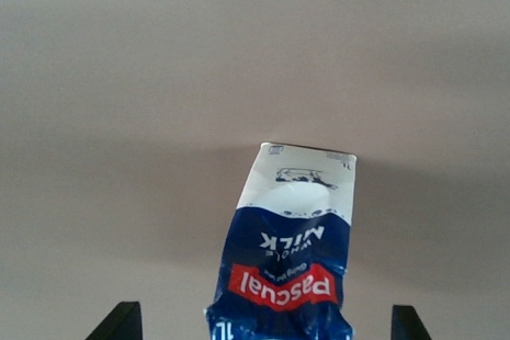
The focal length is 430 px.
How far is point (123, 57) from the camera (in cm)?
31.4
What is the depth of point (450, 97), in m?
0.30
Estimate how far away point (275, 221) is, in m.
0.23
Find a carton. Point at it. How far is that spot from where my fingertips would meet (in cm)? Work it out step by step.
Where the fingertips would meet: pixel (270, 315), depth ~ 16.4 cm
Carton: pixel (291, 270), depth ~ 19.3 cm
Ahead = object depth - fingertip depth = 19.3 - 16.4 = 2.9 cm
Right of the fingertips ~ 0.7 cm
Down from the fingertips ~ -1.0 cm
Distance = sqrt(ahead**2 + right**2 + down**2) = sqrt(2.9**2 + 0.7**2 + (-1.0)**2) = 3.1 cm
